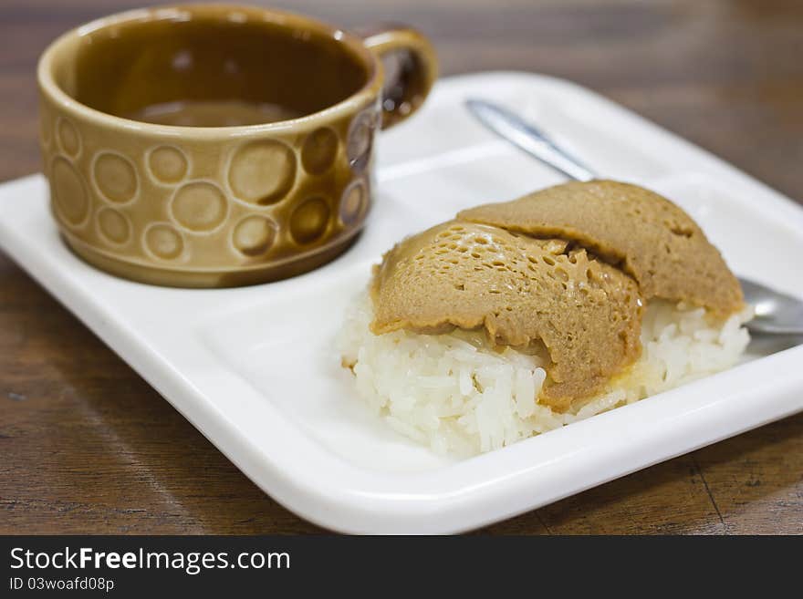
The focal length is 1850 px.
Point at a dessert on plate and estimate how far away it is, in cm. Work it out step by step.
Location: (542, 315)
Edges: (345, 363), (728, 272)
Size in pixels = √((728 - 345)² + (363 - 272)²) = 394 px
Real size ≈ 9.4 cm
Distance from the camera = focal length · real size / size in pixels = 1850 · 9.4 / 394 = 44.1 cm
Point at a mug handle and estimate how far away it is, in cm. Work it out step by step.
Location: (402, 69)
Edges: (396, 25), (406, 118)
Size in pixels = √((406 - 396)² + (118 - 25)²) = 94 px
Real size ≈ 2.7 cm
Distance from the camera = focal length · real size / size in pixels = 1850 · 2.7 / 94 = 53.1 cm
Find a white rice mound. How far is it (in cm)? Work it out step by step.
Location: (511, 379)
Edges: (358, 390), (745, 346)
Size in pixels = √((745 - 358)² + (390 - 346)²) = 389 px
Real size ≈ 9.2 cm
Distance from the camera = focal length · real size / size in pixels = 1850 · 9.2 / 389 = 43.8 cm
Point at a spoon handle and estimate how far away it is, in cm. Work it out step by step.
Location: (528, 139)
Edges: (465, 100), (596, 178)
Size in pixels = √((596 - 465)² + (178 - 100)²) = 152 px
Real size ≈ 4.6 cm
Distance from the camera = focal length · real size / size in pixels = 1850 · 4.6 / 152 = 56.0 cm
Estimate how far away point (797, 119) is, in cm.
65.0
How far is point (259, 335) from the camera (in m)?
0.472
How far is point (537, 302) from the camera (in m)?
0.436
